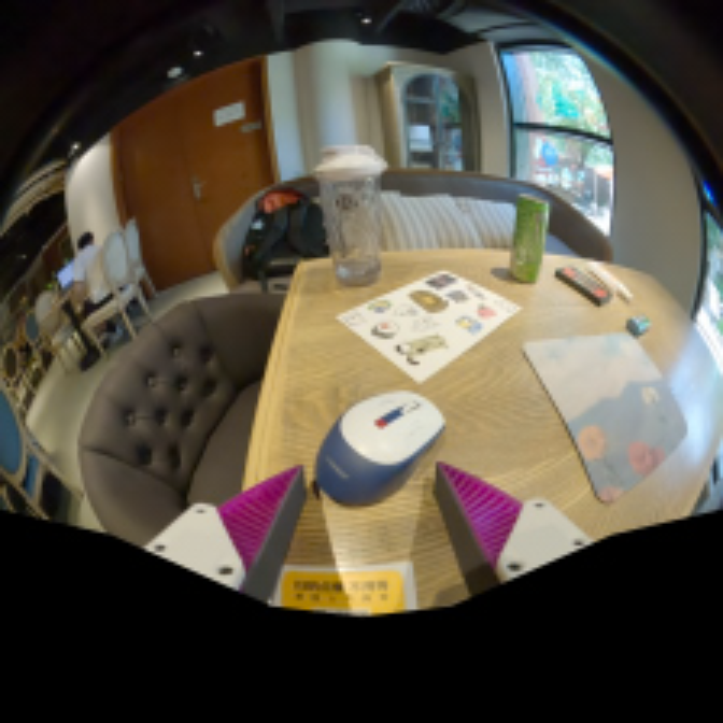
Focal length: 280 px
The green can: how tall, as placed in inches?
5.5 inches
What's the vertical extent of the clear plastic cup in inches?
8.3 inches
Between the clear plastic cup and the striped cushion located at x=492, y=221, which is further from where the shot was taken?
The striped cushion
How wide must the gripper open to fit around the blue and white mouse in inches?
2.5 inches
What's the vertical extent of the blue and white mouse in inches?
1.4 inches
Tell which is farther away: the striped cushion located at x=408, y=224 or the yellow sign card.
The striped cushion
